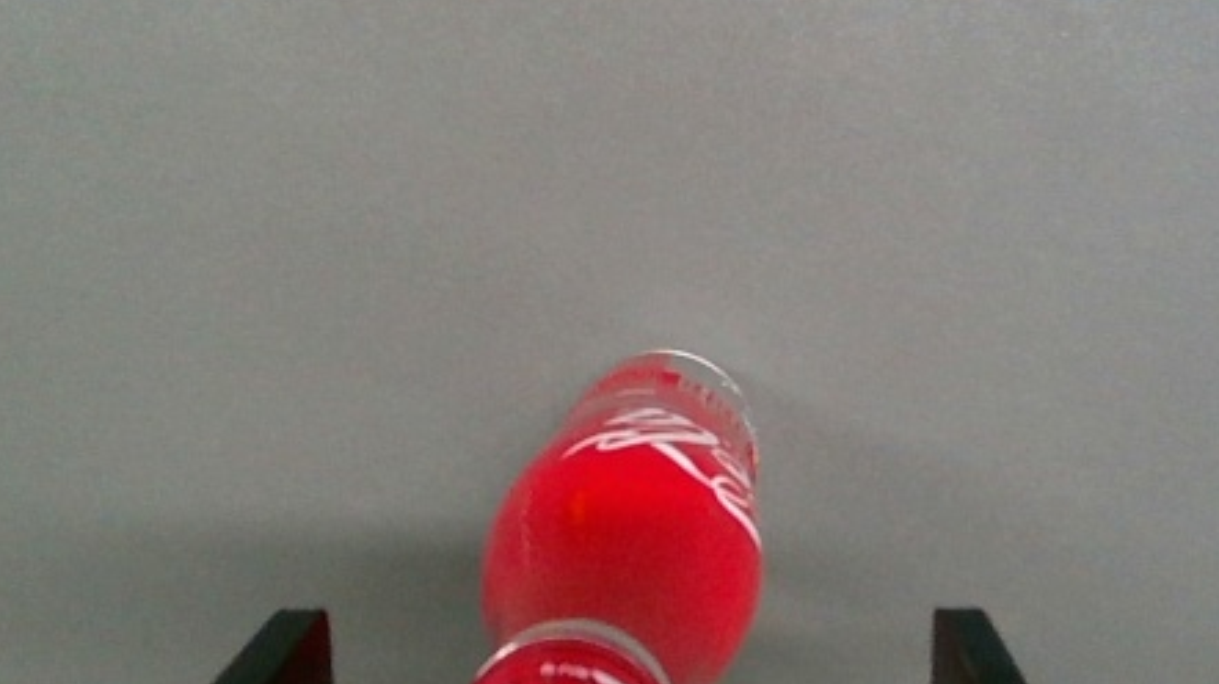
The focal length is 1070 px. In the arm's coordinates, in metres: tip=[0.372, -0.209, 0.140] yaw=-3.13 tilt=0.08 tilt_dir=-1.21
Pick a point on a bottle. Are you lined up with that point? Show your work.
Bottle: pixel (610, 577)
Where the gripper would land: (618, 633)
Gap right in the image ≈ -0.001 m
Gap up in the image ≈ 0.009 m
Image right, in the arm's axes = (cos(yaw), sin(yaw)) = (cos(-3.13), sin(-3.13)) = (-1.000, -0.012)
Image up, in the arm's axes = (-sin(yaw), cos(yaw)) = (0.012, -1.000)
Move = gap right × image right + gap up × image up = -0.001 × (-1.000, -0.012) + 0.009 × (0.012, -1.000) = (0.001, -0.009) m
Goal = tip + move = (0.372, -0.209) + (0.001, -0.009) = (0.373, -0.218) m
Distance to move = √(0.001² + (-0.009)²) = 0.009 m
Lined up (within 0.02 m)? 0.009 < 0.02, so yes
